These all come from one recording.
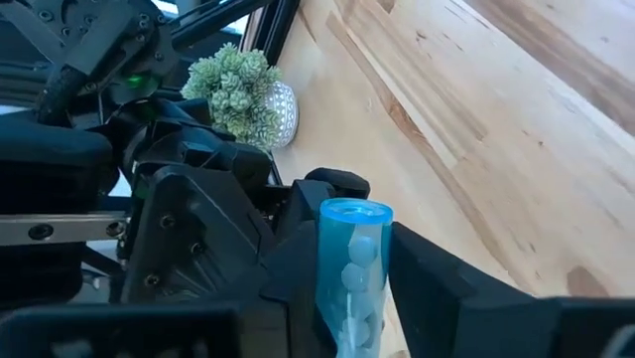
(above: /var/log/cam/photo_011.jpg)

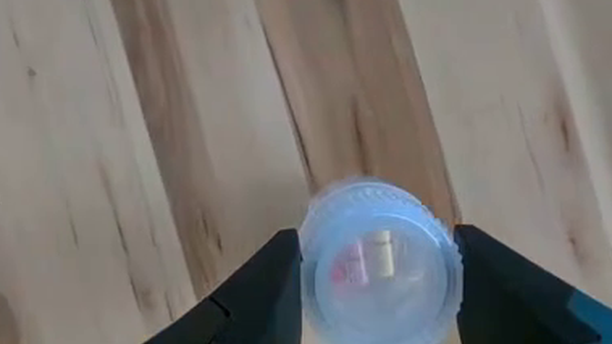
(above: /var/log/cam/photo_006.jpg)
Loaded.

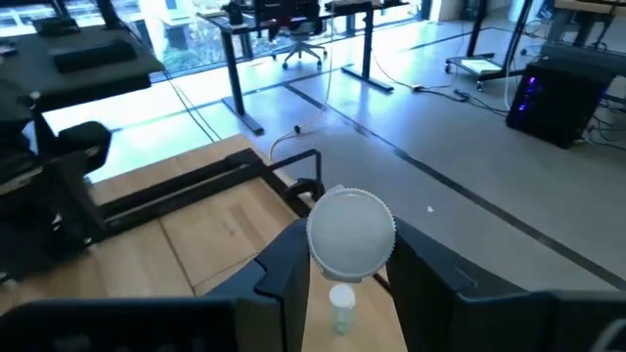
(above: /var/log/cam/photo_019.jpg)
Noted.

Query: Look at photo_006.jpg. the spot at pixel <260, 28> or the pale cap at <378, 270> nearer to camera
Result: the pale cap at <378, 270>
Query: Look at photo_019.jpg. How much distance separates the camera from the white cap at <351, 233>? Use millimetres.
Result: 92 millimetres
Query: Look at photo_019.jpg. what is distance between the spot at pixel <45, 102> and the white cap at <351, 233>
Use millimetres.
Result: 849 millimetres
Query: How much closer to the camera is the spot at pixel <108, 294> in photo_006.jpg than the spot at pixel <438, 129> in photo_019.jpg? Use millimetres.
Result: 2354 millimetres
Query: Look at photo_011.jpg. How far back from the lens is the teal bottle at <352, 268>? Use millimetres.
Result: 97 millimetres
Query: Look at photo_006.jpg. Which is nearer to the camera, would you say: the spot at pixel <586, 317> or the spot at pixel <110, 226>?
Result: the spot at pixel <586, 317>
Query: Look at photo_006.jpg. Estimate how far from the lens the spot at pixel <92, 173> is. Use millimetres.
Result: 168 millimetres
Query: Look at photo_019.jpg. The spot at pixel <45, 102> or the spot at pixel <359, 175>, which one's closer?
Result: the spot at pixel <45, 102>
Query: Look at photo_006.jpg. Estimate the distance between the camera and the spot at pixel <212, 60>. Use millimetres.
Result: 167 millimetres
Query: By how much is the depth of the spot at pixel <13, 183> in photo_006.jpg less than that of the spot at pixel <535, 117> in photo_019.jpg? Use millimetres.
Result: 2211 millimetres
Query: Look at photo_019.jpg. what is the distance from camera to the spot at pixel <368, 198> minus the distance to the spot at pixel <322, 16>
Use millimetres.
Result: -2138 millimetres
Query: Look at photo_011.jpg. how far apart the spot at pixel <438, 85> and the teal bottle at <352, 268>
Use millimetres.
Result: 199 millimetres
